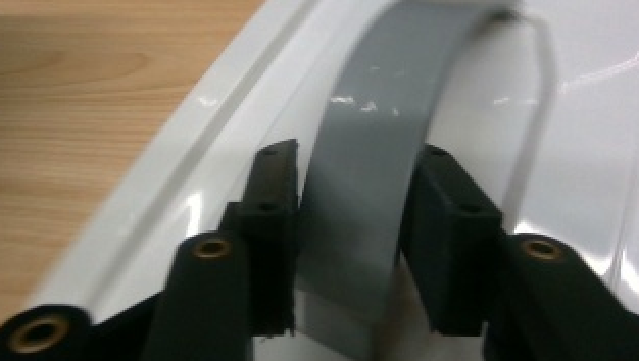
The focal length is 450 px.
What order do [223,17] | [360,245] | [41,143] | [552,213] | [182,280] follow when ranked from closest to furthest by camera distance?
[182,280], [360,245], [552,213], [41,143], [223,17]

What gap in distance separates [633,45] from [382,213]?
140 millimetres

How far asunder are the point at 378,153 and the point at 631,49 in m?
0.134

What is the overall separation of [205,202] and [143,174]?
27 millimetres

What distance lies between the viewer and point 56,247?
14.3 cm

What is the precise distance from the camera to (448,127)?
0.510ft

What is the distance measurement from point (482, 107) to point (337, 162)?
0.293 feet

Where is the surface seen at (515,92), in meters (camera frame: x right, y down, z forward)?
(0.071, -0.032, 0.161)

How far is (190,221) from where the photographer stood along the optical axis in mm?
143

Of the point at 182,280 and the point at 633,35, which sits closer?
the point at 182,280

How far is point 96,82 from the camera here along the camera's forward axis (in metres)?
0.179

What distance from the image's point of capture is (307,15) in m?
0.189

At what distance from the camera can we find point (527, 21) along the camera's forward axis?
0.577 ft

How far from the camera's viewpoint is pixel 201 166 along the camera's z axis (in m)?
0.154

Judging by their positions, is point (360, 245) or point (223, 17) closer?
point (360, 245)

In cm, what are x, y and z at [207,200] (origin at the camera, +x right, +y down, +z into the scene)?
(-3.7, 0.7, 14.7)

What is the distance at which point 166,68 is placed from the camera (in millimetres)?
180

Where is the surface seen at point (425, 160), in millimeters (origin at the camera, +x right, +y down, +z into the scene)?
(22, -4, 91)

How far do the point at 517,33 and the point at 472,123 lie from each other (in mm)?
49

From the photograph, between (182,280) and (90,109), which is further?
(90,109)

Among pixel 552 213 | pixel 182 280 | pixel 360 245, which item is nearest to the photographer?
pixel 182 280

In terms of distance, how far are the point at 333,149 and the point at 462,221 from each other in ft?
0.099

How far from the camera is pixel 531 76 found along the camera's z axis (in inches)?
6.43
